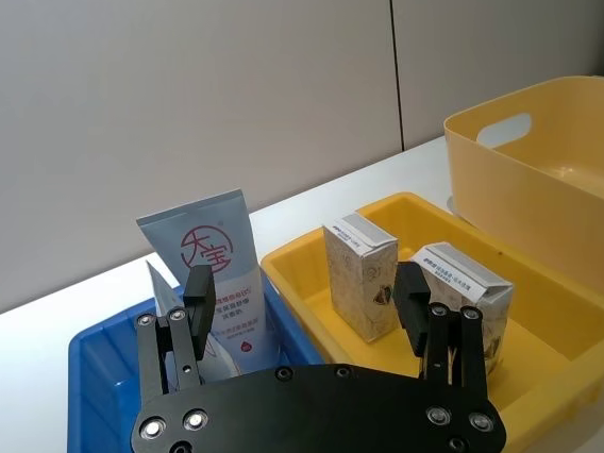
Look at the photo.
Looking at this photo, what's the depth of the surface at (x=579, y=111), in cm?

51.1 cm

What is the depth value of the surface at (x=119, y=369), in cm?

39.5 cm

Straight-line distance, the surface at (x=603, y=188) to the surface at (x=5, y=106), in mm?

687 mm

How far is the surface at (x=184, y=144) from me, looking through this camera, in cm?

53.9 cm

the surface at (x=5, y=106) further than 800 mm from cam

No

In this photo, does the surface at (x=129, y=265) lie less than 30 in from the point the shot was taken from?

Yes

